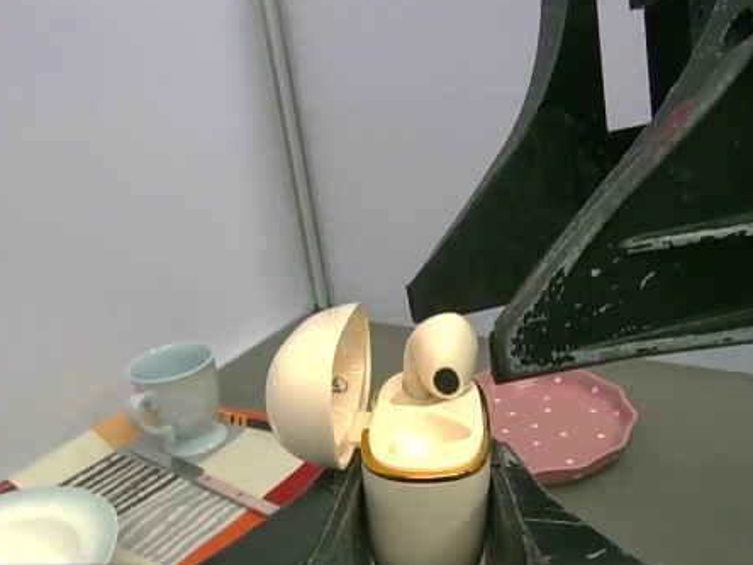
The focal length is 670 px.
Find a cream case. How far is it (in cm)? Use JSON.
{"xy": [421, 435], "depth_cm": 11.8}
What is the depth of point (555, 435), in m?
0.629
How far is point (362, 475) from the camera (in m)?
0.122
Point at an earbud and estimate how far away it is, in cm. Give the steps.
Position in the image: (440, 350)
Edges: (404, 354), (475, 358)
Size in pixels = sqrt((475 - 404)^2 + (358 - 354)^2) = 71 px
Real size ≈ 1.5 cm
Distance from the camera = focal length * real size / size in pixels = 670 * 1.5 / 71 = 14.2 cm
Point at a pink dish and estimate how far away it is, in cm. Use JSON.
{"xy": [568, 421], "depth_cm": 64.8}
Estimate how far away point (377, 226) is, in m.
0.940
